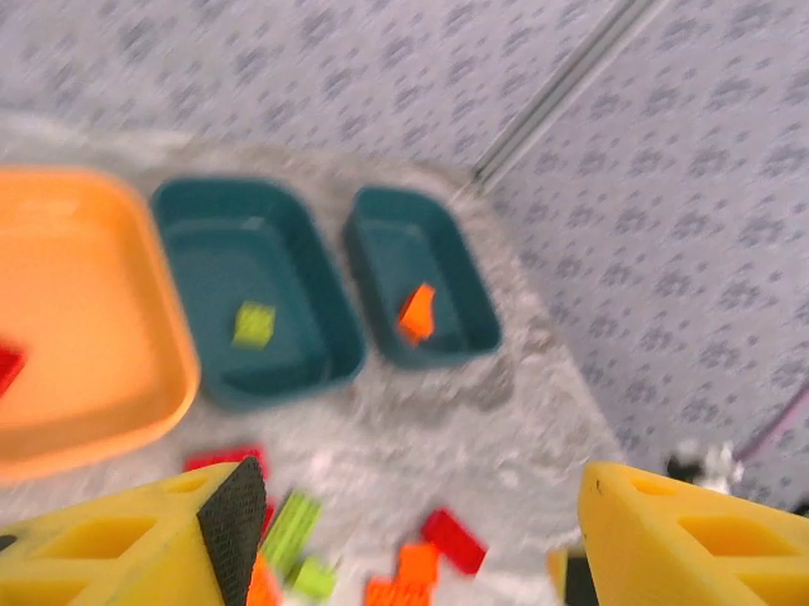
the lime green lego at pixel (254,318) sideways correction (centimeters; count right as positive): -15.8
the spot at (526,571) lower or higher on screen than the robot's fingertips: lower
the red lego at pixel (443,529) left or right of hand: right
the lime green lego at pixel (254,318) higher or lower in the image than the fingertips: higher
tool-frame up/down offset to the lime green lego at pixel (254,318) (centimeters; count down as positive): +15.0
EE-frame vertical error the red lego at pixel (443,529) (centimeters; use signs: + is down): +33.1
